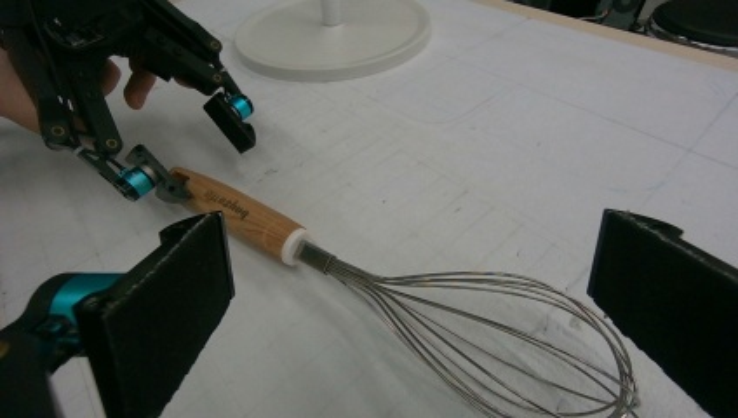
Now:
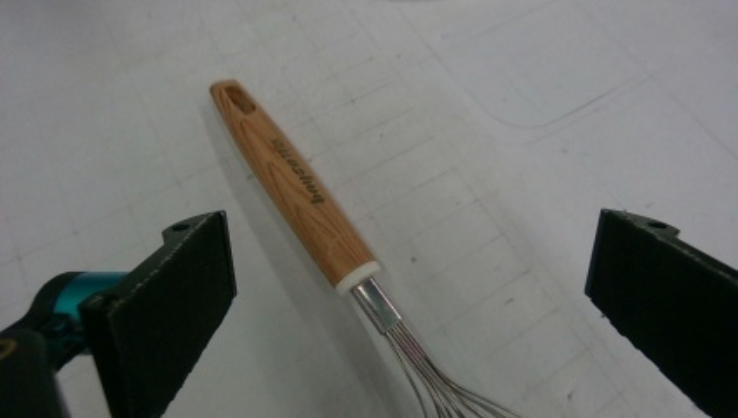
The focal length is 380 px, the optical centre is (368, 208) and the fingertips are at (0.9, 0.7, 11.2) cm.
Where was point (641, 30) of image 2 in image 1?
[505, 65]
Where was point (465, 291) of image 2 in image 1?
[425, 210]
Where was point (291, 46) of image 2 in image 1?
[278, 113]
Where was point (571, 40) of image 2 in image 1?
[462, 78]
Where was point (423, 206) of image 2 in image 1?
[384, 172]
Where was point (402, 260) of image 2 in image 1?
[376, 203]
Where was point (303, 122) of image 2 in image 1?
[293, 147]
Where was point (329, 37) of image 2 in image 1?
[303, 104]
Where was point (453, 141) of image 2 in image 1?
[396, 137]
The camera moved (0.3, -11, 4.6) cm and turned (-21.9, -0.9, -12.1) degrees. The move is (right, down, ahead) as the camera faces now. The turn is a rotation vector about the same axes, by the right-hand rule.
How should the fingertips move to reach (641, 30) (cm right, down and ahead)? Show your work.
Match in image 1: (505, 65)
Lens distortion: small
With the camera's turn undone = (505, 65) rotated by (21.9, 0.9, 12.1) degrees = (598, -95)
Parallax in y = -95 - 30 = -125 px
Pixels from centre = -95 - 208 = -303 px
Depth = (focal length * move down - pixels from centre * move ahead) / parallax = (380 * (-11) - (-303) * 4.6) / (-125) = (-4180 - (-1393.8)) / (-125) = -2786.2 / (-125) = 22.3 cm
Right of the camera: about 16.2 cm
Down from the camera: about -10.6 cm
From the fingertips = (right, down, depth) - fingertips = (16.2, -10.6, 22.3) - (0.9, 0.7, 11.2) = (15.3, -11.3, 11.1) cm
Between the fingers? no
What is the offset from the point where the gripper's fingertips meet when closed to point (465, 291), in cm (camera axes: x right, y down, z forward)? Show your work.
Match in image 1: (425, 210)
Lens distortion: small
With the camera's turn undone = (425, 210) rotated by (21.9, 0.9, 12.1) degrees = (450, 73)
Parallax in y = 73 - 291 = -218 px
Pixels from centre = 73 - 208 = -135 px
Depth = (focal length * move down - pixels from centre * move ahead) / parallax = (380 * (-11) - (-135) * 4.6) / (-218) = (-4180 - (-621)) / (-218) = -3559 / (-218) = 16.3 cm
Right of the camera = (x - centre x) * depth / focal length = (465 - 368) * 16.3 / 380 = 4.2 cm
Down from the camera = (y - centre y) * depth / focal length = (291 - 208) * 16.3 / 380 = 3.6 cm
From the fingertips = (right, down, depth) - fingertips = (4.2, 3.6, 16.3) - (0.9, 0.7, 11.2) = (3.3, 2.9, 5.1) cm
Between the fingers? no
